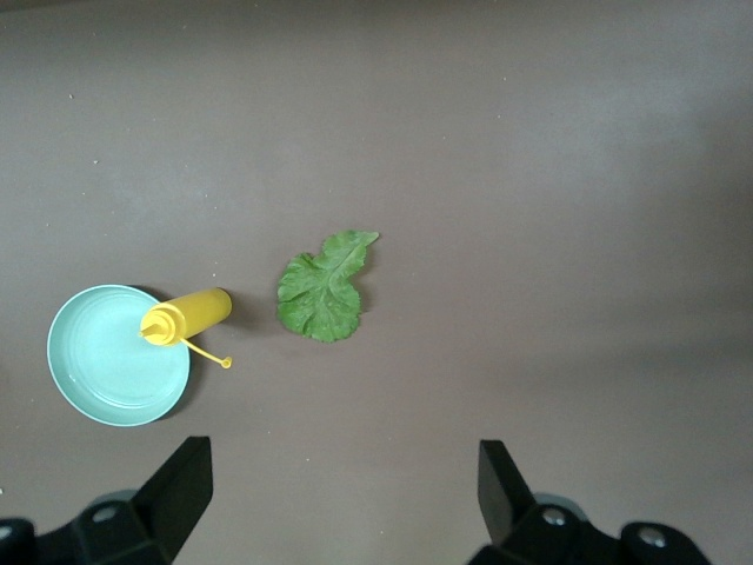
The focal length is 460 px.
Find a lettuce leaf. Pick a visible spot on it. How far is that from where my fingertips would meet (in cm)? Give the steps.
Where the fingertips would meet: at (349, 450), depth: about 16.4 cm
Lettuce leaf: at (324, 287), depth: about 59.6 cm
Ahead = object depth - fingertip depth = 59.6 - 16.4 = 43.2 cm
Right of the fingertips: about -6.1 cm
Down from the fingertips: about -5.5 cm
Total distance = sqrt(ahead^2 + right^2 + down^2) = sqrt(43.2^2 + (-6.1)^2 + (-5.5)^2) = 44.0 cm
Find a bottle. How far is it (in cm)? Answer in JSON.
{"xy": [185, 314], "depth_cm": 48.9}
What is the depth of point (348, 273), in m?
0.589
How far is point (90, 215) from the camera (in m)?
0.615
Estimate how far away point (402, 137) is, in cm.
57.9
